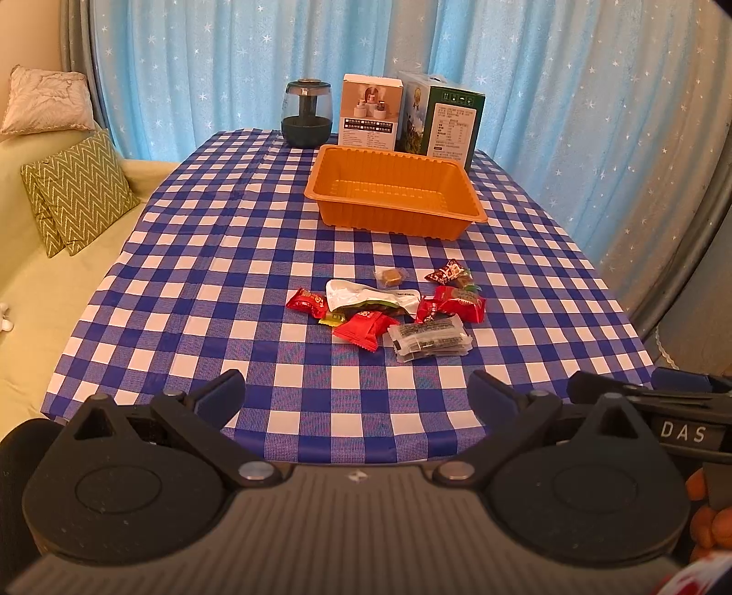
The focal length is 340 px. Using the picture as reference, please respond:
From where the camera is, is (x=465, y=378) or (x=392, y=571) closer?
(x=392, y=571)

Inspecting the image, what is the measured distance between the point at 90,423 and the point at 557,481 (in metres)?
0.11

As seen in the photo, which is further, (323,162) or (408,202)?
(408,202)

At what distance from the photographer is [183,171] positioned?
64.7 cm

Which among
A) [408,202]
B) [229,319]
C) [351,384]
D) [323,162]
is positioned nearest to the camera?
[351,384]

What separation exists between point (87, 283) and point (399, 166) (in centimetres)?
98.1

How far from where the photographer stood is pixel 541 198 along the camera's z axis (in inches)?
40.32

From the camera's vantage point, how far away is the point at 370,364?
1.153 feet

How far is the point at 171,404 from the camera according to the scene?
8.1 centimetres

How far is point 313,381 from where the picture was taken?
33.0cm

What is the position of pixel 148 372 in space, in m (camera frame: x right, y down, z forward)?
(-0.222, 0.087, 0.307)

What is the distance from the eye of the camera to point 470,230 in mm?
568

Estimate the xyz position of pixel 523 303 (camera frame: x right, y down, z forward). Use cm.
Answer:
(23.4, 1.9, 44.3)

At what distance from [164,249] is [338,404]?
35.1 centimetres

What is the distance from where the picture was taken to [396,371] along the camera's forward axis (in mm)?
347

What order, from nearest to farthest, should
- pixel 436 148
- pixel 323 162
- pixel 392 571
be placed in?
pixel 392 571 < pixel 323 162 < pixel 436 148

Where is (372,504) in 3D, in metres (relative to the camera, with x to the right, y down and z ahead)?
(0.003, 0.037, 0.051)

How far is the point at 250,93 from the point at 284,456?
1.14 m

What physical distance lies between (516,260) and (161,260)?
1.815 ft

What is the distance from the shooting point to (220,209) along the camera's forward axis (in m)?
0.54

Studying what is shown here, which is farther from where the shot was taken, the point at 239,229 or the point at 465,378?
the point at 239,229

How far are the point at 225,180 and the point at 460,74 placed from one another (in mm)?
724

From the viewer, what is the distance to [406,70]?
0.79 meters
